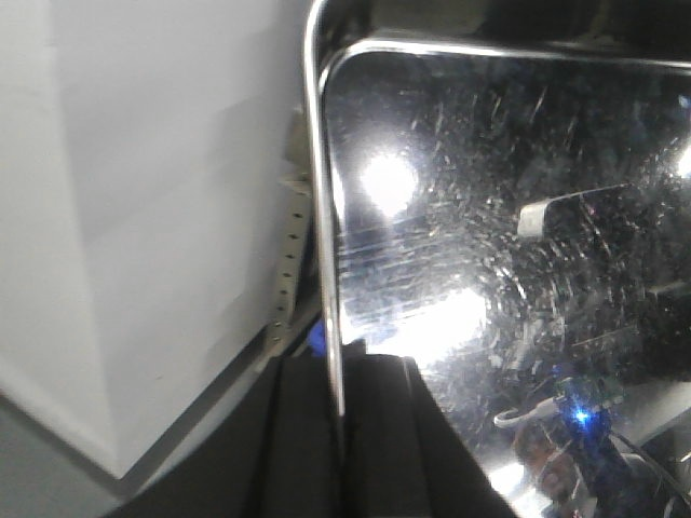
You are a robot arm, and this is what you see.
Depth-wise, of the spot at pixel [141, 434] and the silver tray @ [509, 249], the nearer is the silver tray @ [509, 249].
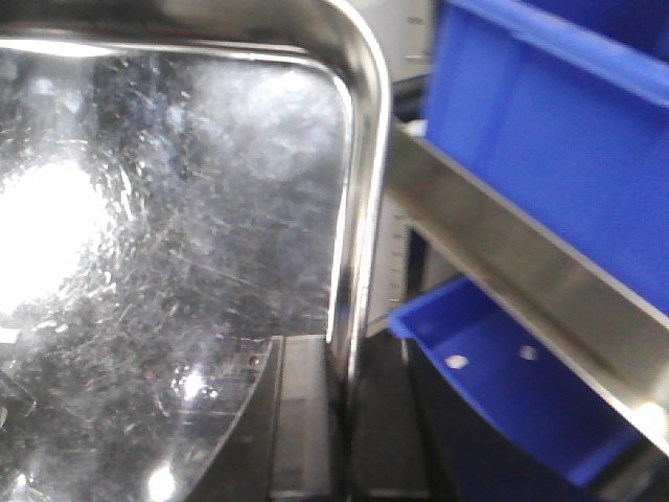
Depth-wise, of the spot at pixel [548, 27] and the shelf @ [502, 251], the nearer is the spot at pixel [548, 27].
